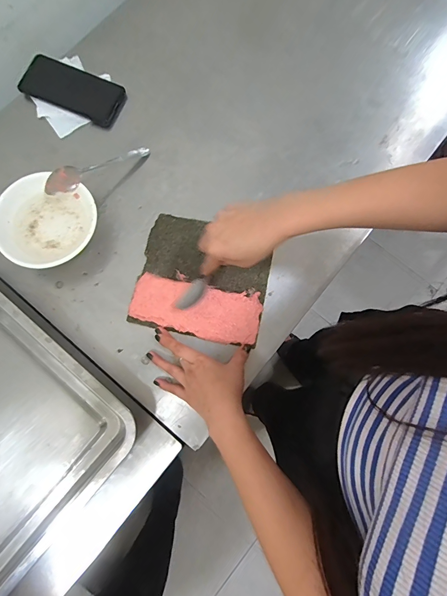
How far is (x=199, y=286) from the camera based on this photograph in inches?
17.78

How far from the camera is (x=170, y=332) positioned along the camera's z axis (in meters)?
0.49

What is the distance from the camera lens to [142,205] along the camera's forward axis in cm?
53.3

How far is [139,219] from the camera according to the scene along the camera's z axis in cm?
52.5

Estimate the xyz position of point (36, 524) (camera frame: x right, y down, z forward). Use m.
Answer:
(-0.241, 0.293, 0.425)

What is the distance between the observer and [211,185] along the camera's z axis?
550 mm

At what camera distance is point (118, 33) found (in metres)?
0.57

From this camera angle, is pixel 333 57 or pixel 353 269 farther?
pixel 353 269

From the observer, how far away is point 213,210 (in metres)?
0.54

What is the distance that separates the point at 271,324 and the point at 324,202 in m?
0.22

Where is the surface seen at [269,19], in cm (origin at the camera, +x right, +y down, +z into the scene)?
(8.6, -51.8, 61.2)

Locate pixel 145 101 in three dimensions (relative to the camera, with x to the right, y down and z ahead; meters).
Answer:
(-0.134, -0.336, 0.564)

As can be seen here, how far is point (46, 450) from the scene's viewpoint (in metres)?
0.46

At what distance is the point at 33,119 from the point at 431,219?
0.61 metres

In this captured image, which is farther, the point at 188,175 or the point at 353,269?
the point at 353,269

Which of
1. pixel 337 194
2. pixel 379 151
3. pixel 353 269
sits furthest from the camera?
pixel 353 269

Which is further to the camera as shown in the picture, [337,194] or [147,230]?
[147,230]

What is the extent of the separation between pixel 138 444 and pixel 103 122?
51.9 centimetres

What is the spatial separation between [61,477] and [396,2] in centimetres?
99.2

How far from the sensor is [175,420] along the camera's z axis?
46.6 centimetres

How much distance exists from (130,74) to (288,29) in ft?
1.01

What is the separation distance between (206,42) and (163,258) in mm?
412

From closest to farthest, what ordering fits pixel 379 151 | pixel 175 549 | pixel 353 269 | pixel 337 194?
1. pixel 337 194
2. pixel 379 151
3. pixel 175 549
4. pixel 353 269
